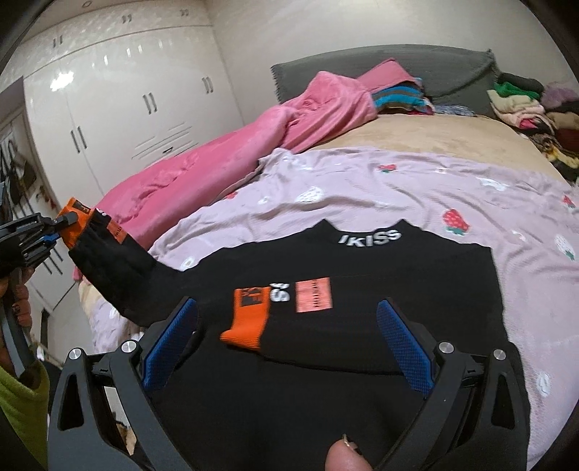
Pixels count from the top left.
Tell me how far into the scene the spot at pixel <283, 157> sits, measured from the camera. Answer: The camera's distance to the spot at pixel <283, 157> comes out to 67.8cm.
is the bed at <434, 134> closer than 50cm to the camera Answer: nope
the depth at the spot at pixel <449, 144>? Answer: The estimated depth of the spot at pixel <449, 144> from the camera is 63.9cm.
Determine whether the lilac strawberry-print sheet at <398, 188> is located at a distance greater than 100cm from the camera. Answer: nope
